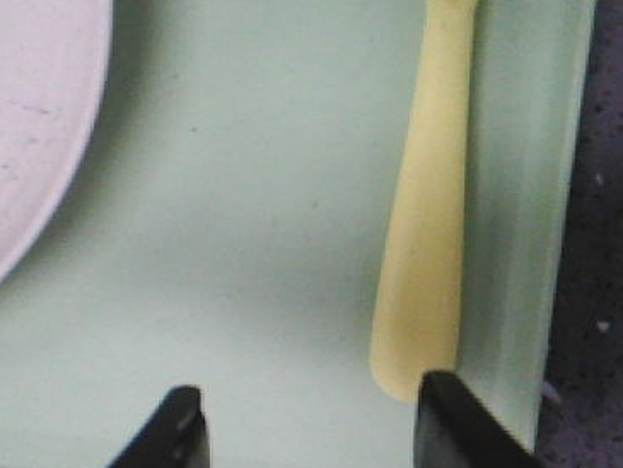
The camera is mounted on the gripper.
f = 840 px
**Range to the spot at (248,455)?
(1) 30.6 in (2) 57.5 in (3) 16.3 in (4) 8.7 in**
(4) 8.7 in

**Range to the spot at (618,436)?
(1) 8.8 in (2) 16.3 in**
(1) 8.8 in

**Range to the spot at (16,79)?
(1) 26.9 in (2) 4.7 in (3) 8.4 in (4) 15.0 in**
(3) 8.4 in

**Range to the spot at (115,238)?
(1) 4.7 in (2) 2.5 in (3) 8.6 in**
(3) 8.6 in

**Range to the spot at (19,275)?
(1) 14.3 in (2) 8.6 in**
(2) 8.6 in

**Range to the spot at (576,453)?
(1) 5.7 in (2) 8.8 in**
(2) 8.8 in

